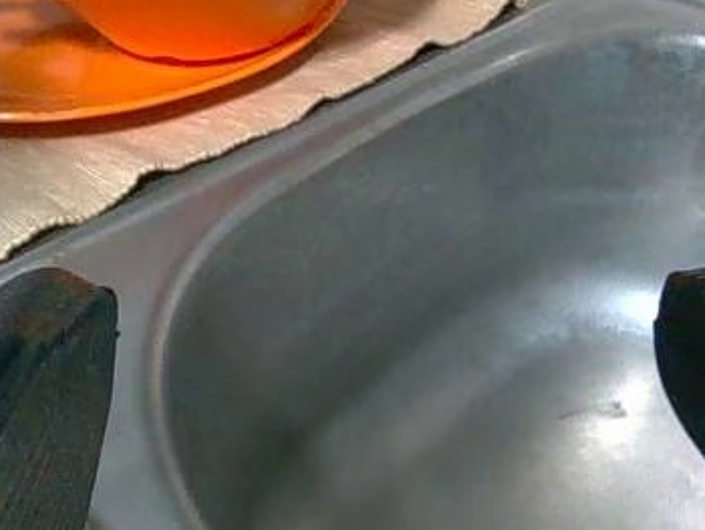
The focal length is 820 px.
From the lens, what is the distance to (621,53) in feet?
1.279

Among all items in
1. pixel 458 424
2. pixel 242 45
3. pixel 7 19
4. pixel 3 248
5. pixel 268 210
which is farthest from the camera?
pixel 458 424

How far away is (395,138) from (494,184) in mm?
85

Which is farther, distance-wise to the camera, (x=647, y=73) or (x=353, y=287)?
(x=647, y=73)

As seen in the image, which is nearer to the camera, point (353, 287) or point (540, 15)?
point (353, 287)

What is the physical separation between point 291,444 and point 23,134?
0.170 metres

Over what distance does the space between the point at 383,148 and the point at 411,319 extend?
104 millimetres

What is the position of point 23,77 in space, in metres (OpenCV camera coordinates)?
(-0.135, -0.077, 0.323)

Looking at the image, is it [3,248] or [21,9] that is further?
[21,9]

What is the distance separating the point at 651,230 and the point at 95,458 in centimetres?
39.5

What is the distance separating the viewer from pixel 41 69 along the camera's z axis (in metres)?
0.330

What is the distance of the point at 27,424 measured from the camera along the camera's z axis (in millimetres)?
70

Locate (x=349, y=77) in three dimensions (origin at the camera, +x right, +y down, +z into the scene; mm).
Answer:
(-1, -77, 327)

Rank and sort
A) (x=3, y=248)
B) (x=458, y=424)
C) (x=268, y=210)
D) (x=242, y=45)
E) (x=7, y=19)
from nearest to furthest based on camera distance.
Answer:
(x=3, y=248) < (x=268, y=210) < (x=242, y=45) < (x=7, y=19) < (x=458, y=424)

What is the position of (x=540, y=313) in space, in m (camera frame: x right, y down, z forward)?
(0.104, 0.026, 0.450)

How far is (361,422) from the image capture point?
38.4 centimetres

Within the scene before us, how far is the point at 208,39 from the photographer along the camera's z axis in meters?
0.308

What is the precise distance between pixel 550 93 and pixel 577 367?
0.150 metres

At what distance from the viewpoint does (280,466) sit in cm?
35.1

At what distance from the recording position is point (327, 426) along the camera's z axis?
37.1 centimetres

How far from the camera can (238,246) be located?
10.72 inches

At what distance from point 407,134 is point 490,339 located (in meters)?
0.149

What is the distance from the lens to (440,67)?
35.0 centimetres
